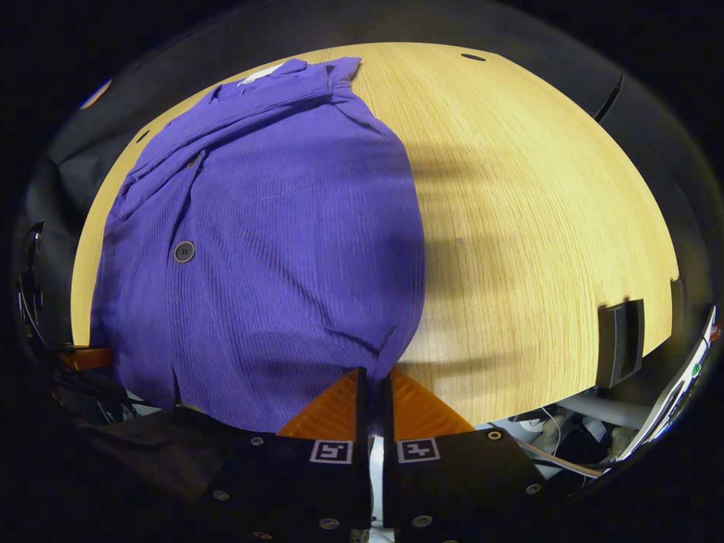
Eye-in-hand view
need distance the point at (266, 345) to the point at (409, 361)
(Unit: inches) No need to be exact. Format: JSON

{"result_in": 3}

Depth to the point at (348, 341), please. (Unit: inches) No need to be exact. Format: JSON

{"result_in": 5}

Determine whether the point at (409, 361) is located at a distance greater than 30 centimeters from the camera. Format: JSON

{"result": false}

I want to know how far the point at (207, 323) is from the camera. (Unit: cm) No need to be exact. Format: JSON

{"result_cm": 14}

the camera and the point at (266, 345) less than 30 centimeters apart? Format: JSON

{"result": true}

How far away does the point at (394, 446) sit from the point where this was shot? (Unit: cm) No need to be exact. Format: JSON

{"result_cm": 7}

